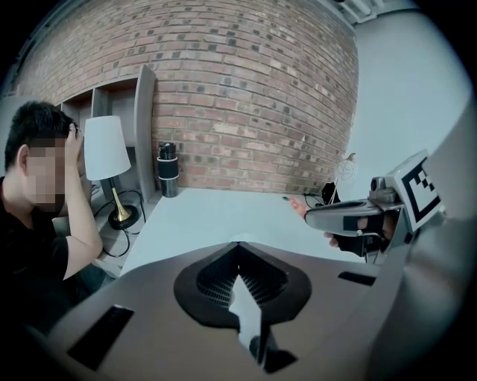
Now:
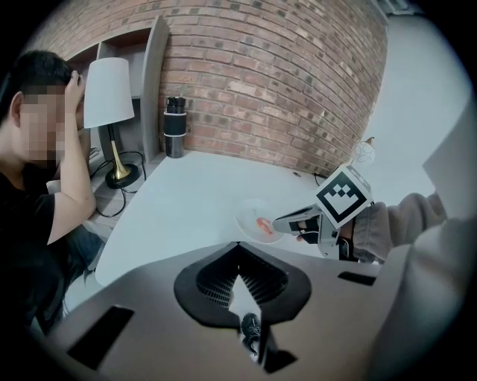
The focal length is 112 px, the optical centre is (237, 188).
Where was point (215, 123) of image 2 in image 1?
[205, 163]
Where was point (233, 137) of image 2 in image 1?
[222, 173]
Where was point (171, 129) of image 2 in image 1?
[164, 173]
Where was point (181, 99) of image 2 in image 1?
[172, 145]
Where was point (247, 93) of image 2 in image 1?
[231, 132]
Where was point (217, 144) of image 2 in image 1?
[208, 181]
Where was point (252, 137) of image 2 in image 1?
[239, 171]
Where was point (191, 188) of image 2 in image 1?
[186, 228]
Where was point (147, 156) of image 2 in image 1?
[145, 198]
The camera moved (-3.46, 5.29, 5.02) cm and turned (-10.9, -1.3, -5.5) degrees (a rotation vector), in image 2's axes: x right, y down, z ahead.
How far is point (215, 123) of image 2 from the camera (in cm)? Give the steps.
In image 1: (205, 163)
Lens distortion: too large to triangulate
Depth by eye ~ 48.5 cm
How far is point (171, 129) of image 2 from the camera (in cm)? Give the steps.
In image 1: (164, 173)
Lens distortion: too large to triangulate
Depth by eye ~ 36.6 cm
